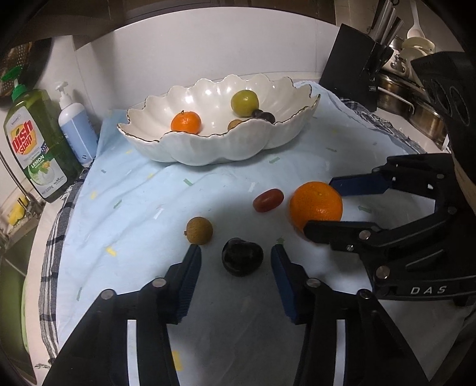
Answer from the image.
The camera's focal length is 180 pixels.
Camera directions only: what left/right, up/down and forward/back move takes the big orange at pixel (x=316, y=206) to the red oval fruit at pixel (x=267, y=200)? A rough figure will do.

3 centimetres left / 0 centimetres up / 3 centimetres forward

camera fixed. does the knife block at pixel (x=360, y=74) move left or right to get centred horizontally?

Left

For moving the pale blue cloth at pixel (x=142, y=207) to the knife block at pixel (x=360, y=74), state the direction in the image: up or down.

Up

